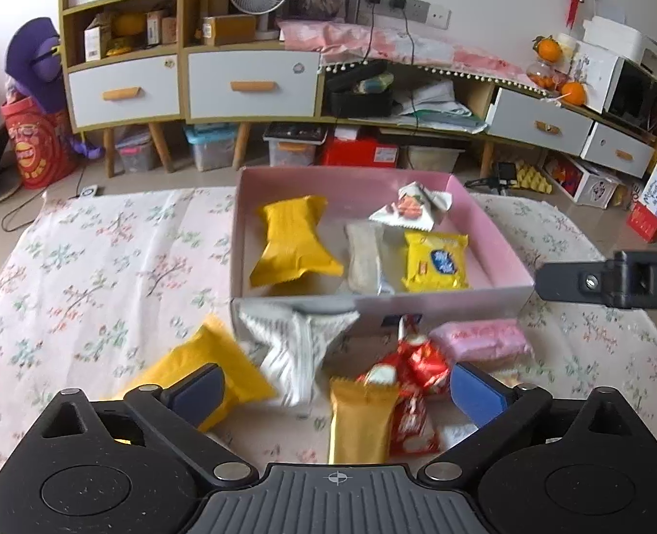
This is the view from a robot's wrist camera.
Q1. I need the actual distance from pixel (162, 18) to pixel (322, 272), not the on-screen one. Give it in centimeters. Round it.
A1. 105 cm

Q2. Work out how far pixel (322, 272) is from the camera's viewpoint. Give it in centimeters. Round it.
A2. 28 cm

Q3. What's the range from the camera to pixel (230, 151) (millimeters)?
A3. 1078 mm

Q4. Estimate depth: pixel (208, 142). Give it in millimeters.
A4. 1027 mm

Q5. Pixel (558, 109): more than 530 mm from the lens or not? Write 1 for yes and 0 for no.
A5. 1

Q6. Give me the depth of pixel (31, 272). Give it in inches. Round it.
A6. 11 in

